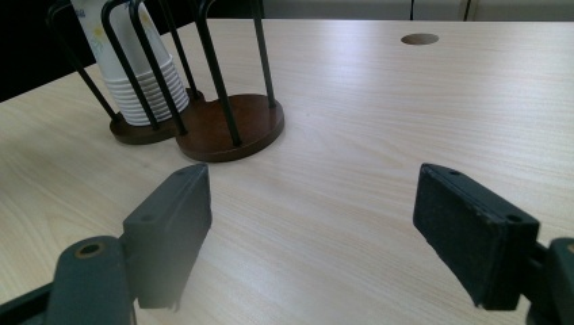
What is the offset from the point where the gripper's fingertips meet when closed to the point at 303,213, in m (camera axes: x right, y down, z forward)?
(0.003, 0.025, 0.085)

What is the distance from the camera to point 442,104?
272mm

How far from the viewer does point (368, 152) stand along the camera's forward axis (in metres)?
0.236

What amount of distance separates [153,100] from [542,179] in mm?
327

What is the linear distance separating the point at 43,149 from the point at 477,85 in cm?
46.5

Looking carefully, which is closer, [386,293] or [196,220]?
[196,220]

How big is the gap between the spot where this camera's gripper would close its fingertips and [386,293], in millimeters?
80

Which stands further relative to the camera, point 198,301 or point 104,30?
point 104,30

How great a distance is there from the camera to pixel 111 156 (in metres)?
0.292

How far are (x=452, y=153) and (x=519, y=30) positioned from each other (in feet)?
0.942

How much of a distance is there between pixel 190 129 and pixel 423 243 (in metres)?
0.224

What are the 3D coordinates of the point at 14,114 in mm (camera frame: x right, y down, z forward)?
(-392, -70, 421)

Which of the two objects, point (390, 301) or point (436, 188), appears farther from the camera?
point (390, 301)

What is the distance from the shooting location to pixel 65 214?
0.234m

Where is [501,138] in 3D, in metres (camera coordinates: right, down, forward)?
(0.166, -0.019, 0.224)

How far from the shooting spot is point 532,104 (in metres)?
0.250

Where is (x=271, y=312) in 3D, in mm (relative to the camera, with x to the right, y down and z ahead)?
(-7, 77, 151)

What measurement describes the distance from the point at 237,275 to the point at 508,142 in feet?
0.711

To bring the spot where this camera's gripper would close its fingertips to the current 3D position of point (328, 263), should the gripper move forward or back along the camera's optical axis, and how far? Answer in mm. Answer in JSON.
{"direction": "forward", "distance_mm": 54}

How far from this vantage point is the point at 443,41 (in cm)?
38.6

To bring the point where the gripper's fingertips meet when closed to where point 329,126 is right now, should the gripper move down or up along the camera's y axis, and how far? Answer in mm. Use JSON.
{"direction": "up", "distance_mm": 42}

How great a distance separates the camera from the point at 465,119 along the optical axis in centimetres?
25.0

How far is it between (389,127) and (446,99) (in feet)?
0.233

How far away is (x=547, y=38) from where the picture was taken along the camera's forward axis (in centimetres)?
34.5

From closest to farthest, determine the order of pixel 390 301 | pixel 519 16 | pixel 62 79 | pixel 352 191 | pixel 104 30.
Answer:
1. pixel 390 301
2. pixel 352 191
3. pixel 104 30
4. pixel 62 79
5. pixel 519 16

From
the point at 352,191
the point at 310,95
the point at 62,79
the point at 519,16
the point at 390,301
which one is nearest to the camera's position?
the point at 390,301

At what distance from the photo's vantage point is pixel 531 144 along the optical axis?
214 millimetres
